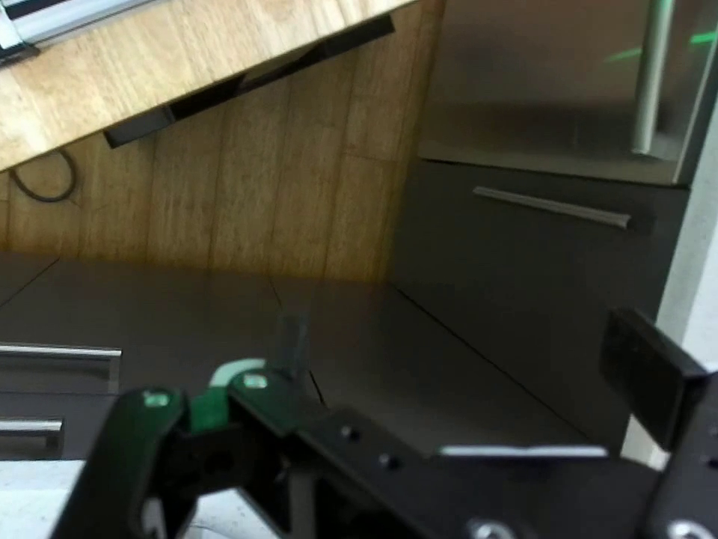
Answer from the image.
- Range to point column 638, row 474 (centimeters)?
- approx. 9.3 cm
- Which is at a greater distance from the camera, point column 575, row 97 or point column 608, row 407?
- point column 575, row 97
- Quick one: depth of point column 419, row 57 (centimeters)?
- approx. 124.3 cm
